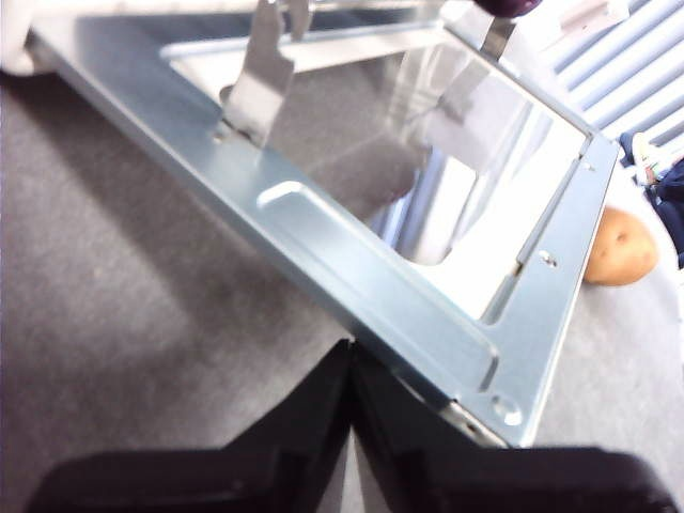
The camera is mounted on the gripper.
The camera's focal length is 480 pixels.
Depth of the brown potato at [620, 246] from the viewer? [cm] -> About 35.9 cm.
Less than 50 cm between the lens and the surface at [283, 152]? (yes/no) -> Yes.
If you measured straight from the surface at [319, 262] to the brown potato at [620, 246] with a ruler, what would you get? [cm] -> About 31.7 cm.
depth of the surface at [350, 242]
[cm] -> Estimated at 13.0 cm.
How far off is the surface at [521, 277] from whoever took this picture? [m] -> 0.161 m or so.
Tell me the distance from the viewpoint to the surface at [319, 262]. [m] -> I'd say 0.119 m.
